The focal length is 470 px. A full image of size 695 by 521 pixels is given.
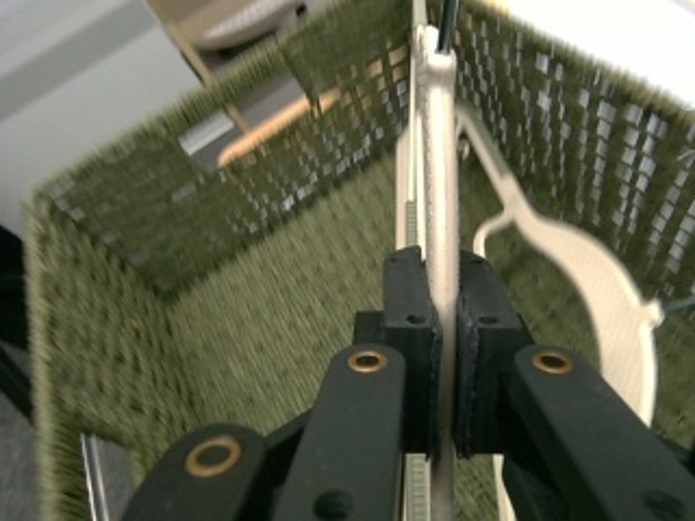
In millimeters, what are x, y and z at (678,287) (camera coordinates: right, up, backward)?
(158, -13, -212)

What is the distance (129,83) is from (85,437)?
4.124 feet

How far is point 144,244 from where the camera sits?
1.052 feet

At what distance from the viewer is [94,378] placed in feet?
0.71

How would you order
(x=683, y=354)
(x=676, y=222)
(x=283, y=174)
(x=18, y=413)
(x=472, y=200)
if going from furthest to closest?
(x=18, y=413), (x=283, y=174), (x=472, y=200), (x=683, y=354), (x=676, y=222)

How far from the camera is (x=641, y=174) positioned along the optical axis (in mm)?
189

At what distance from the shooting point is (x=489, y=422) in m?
0.08

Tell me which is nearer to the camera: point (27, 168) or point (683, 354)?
point (683, 354)

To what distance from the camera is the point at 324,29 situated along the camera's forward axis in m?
0.28

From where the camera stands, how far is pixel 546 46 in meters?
0.20

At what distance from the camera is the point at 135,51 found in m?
1.21

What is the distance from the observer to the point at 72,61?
1156 millimetres

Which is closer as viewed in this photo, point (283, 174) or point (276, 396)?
point (276, 396)

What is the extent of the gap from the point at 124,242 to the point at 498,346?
0.29 m

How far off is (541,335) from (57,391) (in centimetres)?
22.3

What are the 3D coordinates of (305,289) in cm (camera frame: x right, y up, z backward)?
(-2.7, -1.9, -31.7)

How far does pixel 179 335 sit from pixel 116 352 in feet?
0.28
